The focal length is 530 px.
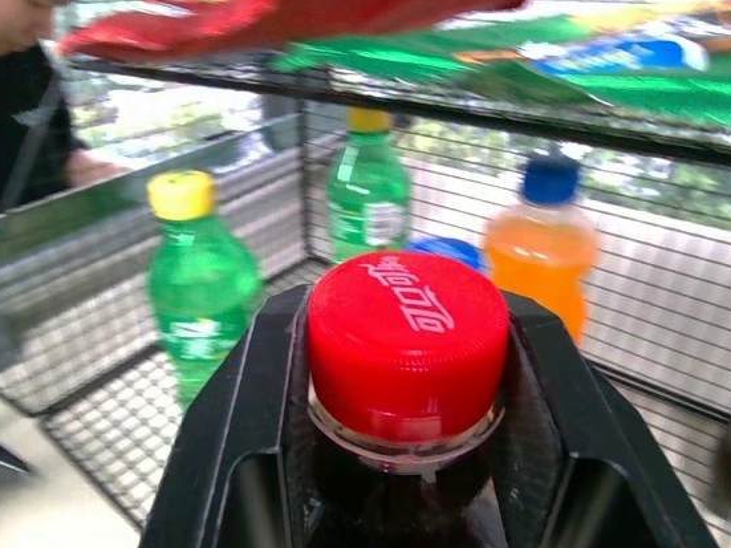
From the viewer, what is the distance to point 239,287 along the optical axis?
0.260 meters

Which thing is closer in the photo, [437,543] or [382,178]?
[437,543]

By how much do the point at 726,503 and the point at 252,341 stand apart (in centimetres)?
29.6

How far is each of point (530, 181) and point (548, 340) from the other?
0.633 ft

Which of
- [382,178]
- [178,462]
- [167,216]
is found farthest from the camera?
[382,178]

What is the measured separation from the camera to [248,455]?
5.8 centimetres

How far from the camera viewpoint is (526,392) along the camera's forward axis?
69 millimetres

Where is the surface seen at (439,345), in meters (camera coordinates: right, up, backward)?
(0.010, -0.009, -0.069)

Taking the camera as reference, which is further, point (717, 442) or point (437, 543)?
point (717, 442)

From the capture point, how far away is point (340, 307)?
0.254ft

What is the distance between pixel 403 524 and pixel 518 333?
3.2 cm

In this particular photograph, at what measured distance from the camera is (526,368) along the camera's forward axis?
0.233ft

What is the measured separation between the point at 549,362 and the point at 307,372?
0.110 feet

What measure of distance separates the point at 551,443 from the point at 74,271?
0.422 metres

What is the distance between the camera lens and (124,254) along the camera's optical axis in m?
0.440

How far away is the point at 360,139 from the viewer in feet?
1.124

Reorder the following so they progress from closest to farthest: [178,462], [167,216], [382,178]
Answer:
1. [178,462]
2. [167,216]
3. [382,178]

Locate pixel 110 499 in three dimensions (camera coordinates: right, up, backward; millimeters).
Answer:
(-135, -120, -267)

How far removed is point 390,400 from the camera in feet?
0.226

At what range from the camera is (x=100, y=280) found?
0.430 meters

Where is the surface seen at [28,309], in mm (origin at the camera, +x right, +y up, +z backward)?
(-248, -26, -371)

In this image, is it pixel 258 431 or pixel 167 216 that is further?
pixel 167 216

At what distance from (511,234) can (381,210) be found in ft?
0.348
